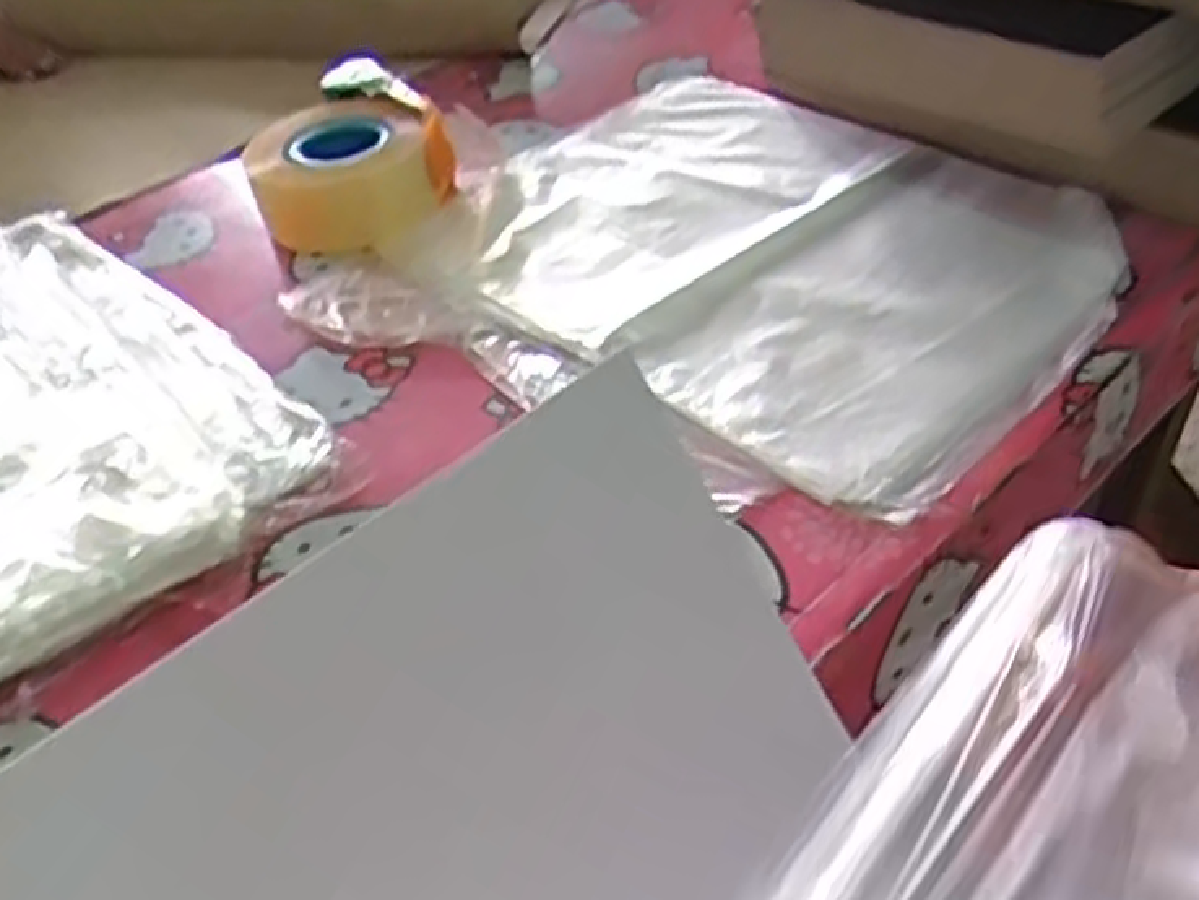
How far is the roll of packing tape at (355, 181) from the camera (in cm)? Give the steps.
Edges: (245, 176), (455, 176)
True size ≈ 14.1 cm
Size in the image = 455 - 245 = 210 px
Focal length ≈ 1180 px
Depth = focal length · true size / size in the image = 1180 · 14.1 / 210 = 79.2 cm
